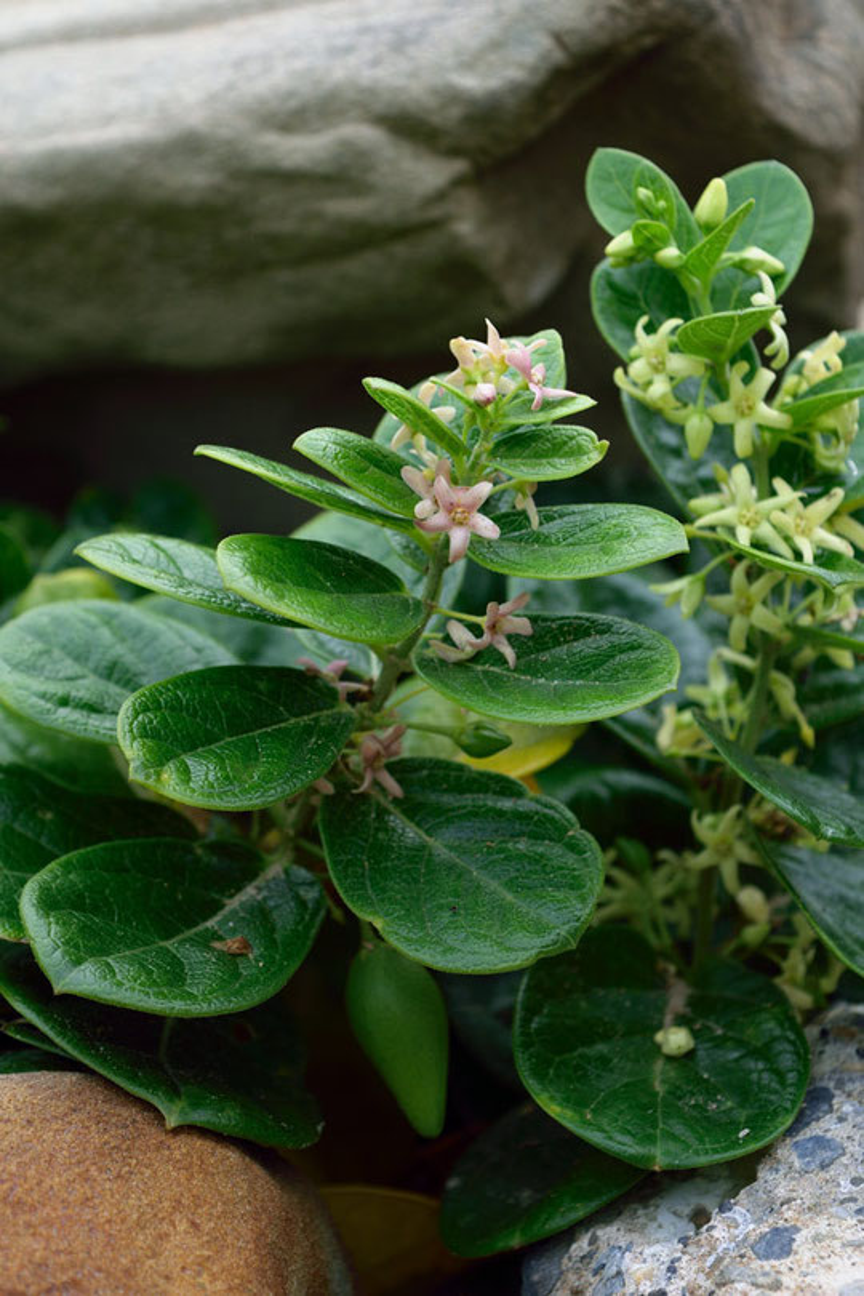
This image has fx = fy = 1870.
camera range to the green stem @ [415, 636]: 0.396 m
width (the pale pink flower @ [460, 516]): 0.017 m
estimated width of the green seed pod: 0.019 m
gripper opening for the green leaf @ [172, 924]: 0.036 m
